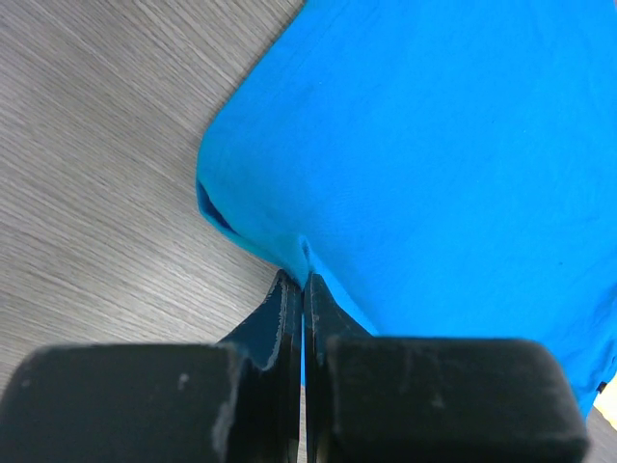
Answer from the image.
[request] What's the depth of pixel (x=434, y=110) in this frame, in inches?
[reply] Approximately 10.9 in.
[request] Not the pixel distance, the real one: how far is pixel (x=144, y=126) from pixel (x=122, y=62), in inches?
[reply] Approximately 1.3 in.
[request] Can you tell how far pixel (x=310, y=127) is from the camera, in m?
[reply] Approximately 0.244 m.
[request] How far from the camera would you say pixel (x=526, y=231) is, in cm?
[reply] Approximately 35.7 cm.
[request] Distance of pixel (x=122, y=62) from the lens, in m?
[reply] Approximately 0.193 m.
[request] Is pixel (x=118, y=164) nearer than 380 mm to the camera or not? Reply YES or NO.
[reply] YES.
